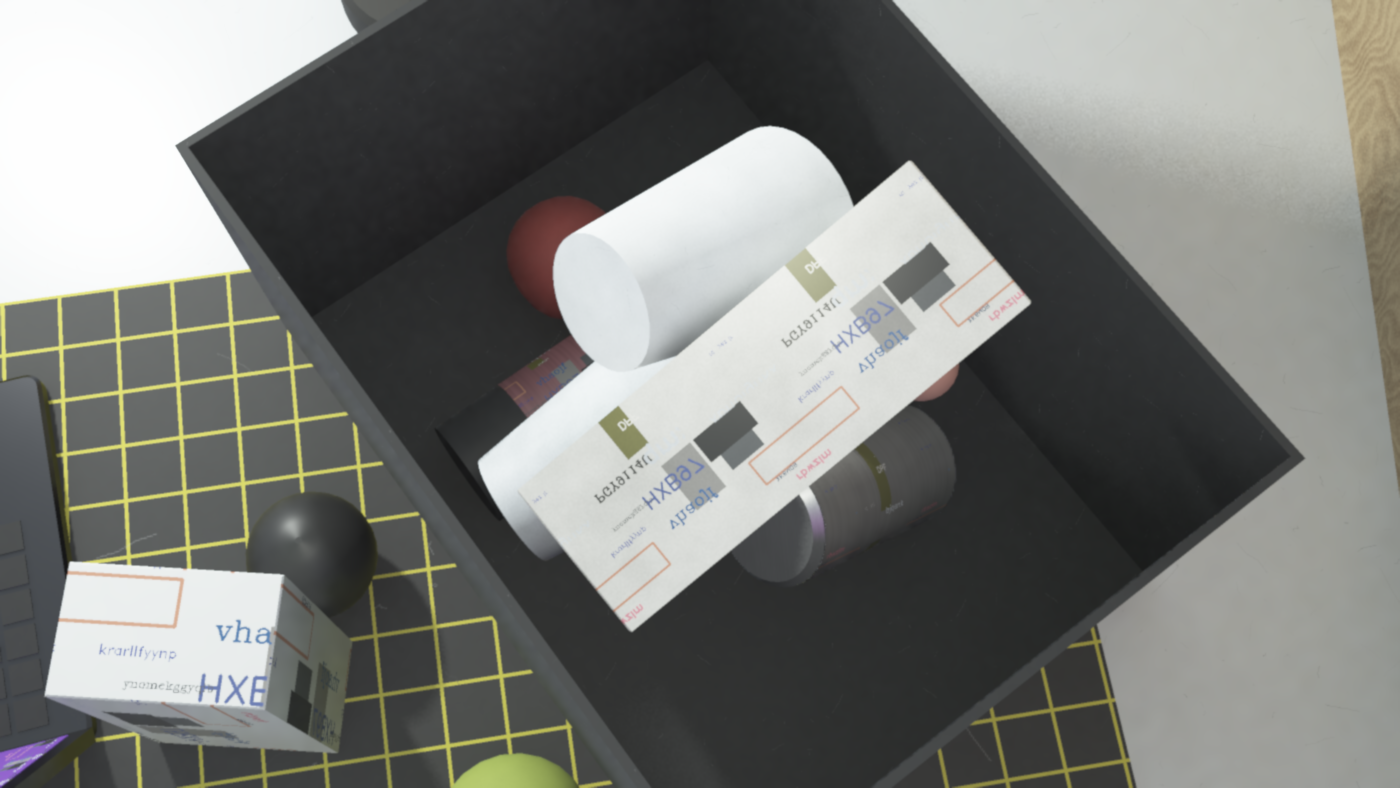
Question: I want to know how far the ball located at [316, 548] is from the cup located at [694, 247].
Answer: approximately 0.276 meters

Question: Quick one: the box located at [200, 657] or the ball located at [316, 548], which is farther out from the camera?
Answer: the ball

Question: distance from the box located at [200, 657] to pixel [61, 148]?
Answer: approximately 0.398 meters

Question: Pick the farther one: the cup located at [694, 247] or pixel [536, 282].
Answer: pixel [536, 282]

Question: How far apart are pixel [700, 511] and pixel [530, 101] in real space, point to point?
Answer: approximately 0.320 meters

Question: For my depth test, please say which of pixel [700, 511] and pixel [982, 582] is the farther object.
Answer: pixel [982, 582]

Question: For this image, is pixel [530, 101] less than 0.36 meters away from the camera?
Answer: no

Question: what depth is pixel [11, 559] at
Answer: approximately 0.849 meters

